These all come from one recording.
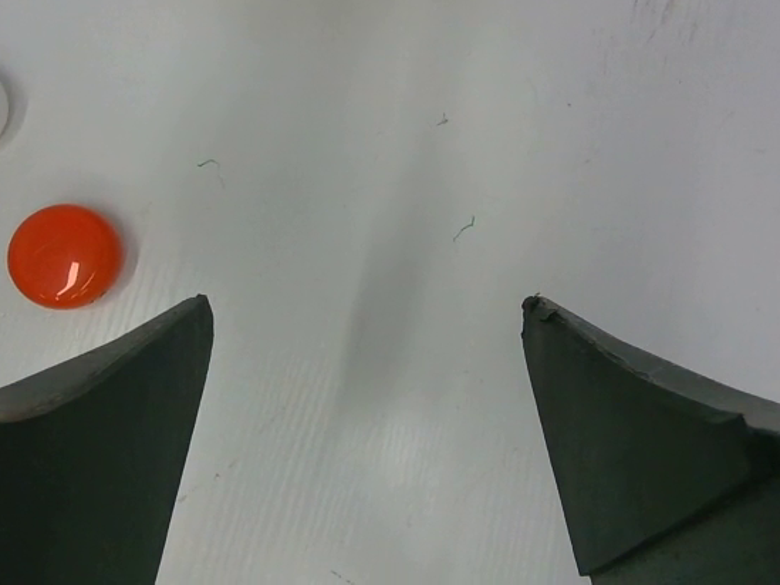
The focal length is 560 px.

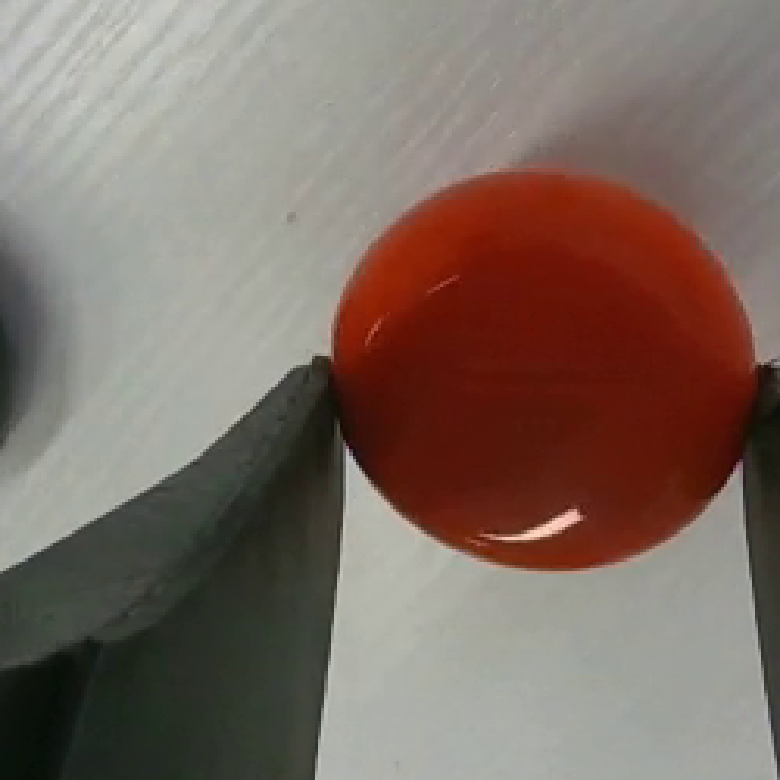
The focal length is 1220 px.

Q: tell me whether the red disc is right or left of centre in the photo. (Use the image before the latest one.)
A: left
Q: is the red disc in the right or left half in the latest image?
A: right
